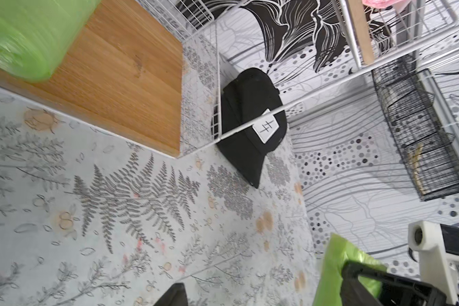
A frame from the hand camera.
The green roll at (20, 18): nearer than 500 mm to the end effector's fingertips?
Yes
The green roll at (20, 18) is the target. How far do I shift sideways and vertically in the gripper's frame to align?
Left by 159 mm, then up by 96 mm
